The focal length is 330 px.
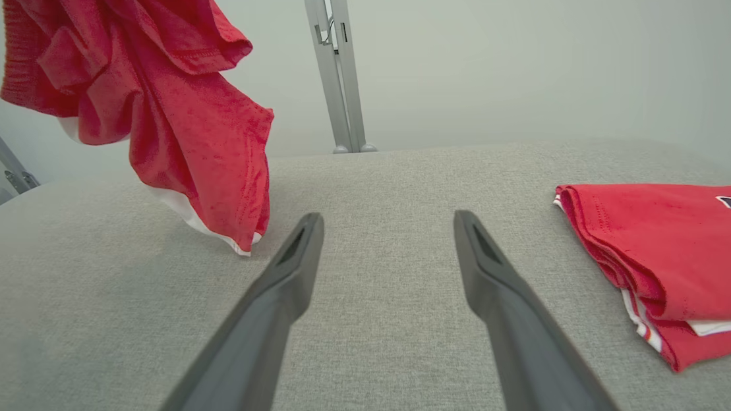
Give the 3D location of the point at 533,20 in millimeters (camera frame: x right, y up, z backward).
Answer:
(307, 339, -569)

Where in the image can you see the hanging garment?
(171, 99)

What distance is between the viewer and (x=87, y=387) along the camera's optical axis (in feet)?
0.76

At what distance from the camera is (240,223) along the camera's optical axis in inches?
10.60

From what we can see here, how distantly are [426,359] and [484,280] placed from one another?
0.511ft

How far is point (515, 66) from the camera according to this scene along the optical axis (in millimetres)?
621

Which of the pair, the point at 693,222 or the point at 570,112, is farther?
the point at 570,112

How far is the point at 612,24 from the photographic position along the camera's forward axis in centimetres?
55.4

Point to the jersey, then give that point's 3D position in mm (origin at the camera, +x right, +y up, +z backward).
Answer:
(692,256), at (231, -36, -217)

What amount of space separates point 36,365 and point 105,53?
0.24m

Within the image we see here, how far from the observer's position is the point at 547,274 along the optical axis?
25.2 centimetres

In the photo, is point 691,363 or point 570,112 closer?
point 691,363

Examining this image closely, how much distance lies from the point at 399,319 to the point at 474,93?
569 millimetres

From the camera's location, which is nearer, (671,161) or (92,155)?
(671,161)

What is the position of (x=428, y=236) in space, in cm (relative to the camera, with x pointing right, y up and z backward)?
(5.8, -2.9, -29.9)

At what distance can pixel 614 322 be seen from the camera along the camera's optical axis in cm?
21.5

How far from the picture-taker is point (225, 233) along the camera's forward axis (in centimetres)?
27.7

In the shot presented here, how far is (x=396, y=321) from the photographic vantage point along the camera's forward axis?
23.7cm

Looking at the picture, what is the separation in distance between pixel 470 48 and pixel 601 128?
33.5 cm
